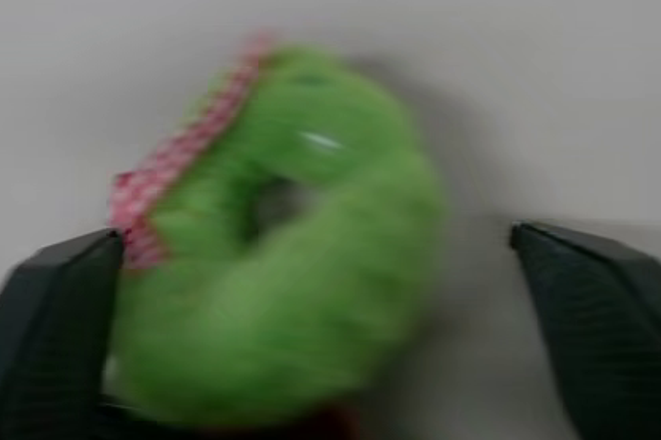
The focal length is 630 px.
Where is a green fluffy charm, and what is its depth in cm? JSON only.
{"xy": [249, 328], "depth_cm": 9.5}
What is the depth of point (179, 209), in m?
0.111
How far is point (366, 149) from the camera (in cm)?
10.8
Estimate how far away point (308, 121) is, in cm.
11.5
